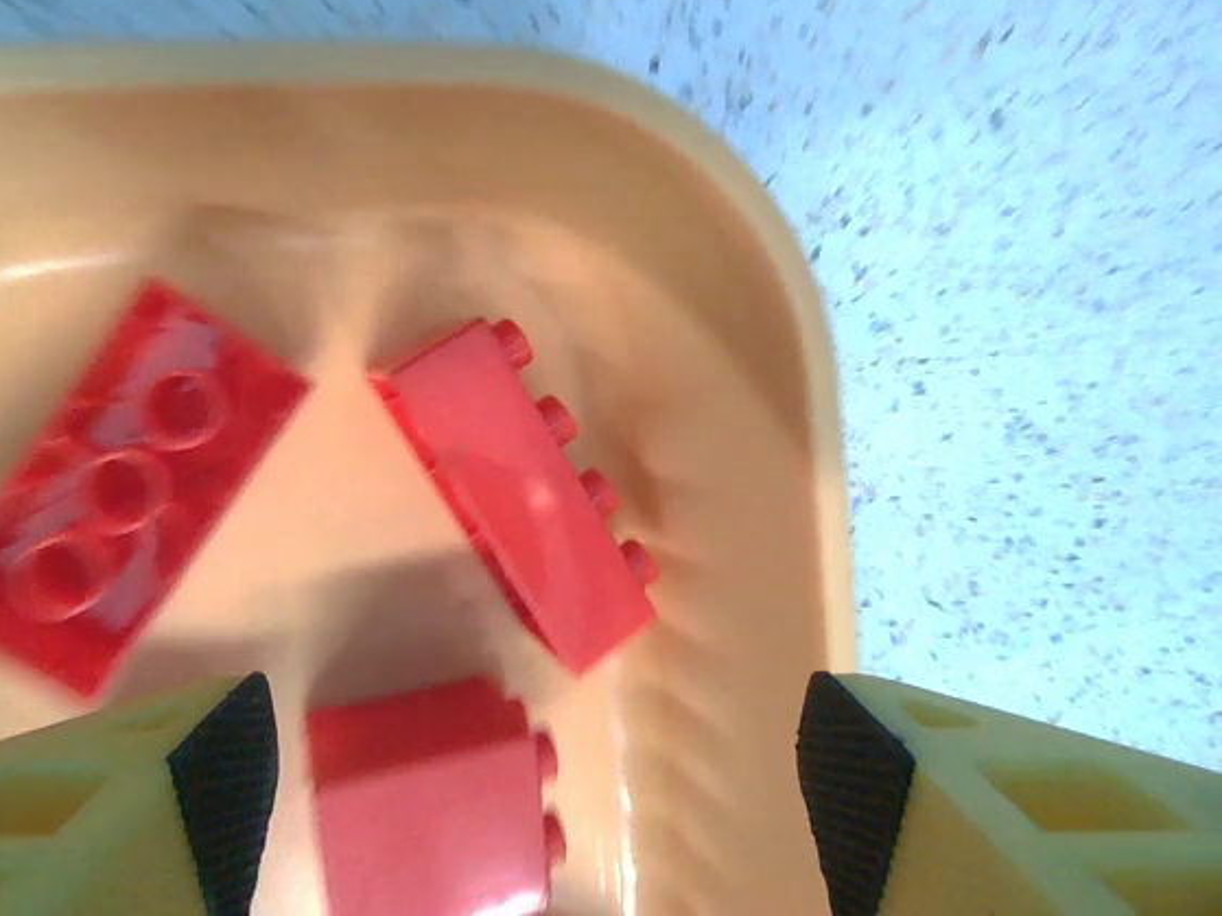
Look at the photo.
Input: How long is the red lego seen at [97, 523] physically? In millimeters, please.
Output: Approximately 62 millimeters
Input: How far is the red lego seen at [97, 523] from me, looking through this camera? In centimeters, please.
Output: Approximately 13.6 centimeters
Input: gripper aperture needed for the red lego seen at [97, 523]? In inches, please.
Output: Approximately 1.2 inches
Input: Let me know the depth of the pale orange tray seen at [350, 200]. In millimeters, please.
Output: Approximately 154 millimeters
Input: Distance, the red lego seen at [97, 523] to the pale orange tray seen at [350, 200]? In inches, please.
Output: Approximately 2.7 inches
